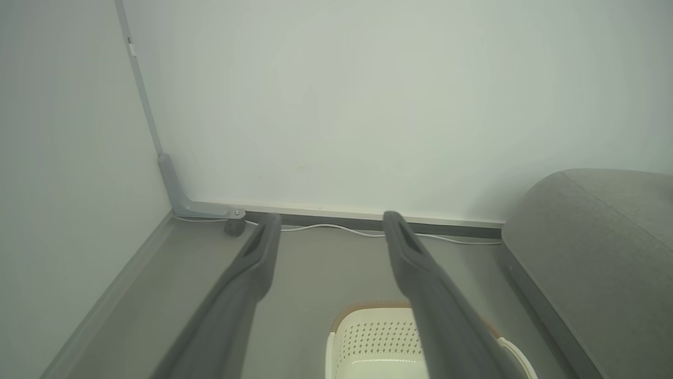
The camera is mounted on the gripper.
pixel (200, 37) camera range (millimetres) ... 543
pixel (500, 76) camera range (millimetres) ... 592
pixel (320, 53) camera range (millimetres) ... 567
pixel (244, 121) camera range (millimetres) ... 656
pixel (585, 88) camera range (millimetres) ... 600
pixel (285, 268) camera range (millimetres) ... 700
